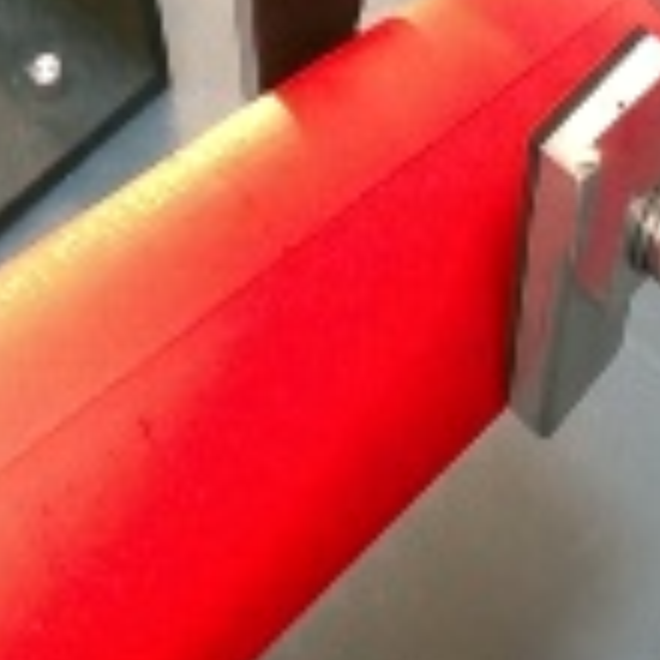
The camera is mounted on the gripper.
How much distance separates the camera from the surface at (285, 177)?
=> 13 centimeters
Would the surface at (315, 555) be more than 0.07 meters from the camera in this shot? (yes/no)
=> yes
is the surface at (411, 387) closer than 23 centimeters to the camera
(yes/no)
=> yes
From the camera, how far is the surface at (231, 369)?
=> 12 centimeters
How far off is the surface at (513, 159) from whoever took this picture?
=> 14 centimeters
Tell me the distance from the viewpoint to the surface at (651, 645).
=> 21 centimeters
